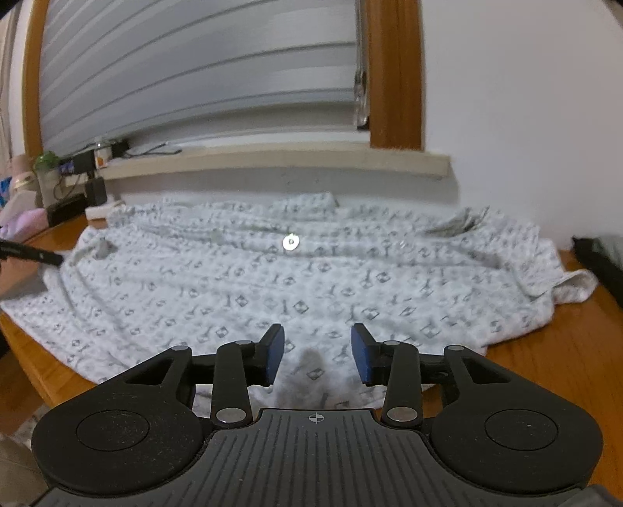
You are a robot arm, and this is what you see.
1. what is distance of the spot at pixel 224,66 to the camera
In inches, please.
That's 18.4 inches.
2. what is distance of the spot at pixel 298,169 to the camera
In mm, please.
Its depth is about 453 millimetres.
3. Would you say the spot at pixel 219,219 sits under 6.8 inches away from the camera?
No
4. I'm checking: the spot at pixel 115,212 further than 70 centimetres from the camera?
No
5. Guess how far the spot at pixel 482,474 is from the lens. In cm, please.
Maybe 3.6 centimetres.
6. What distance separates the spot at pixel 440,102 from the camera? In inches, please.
Approximately 13.3 inches.
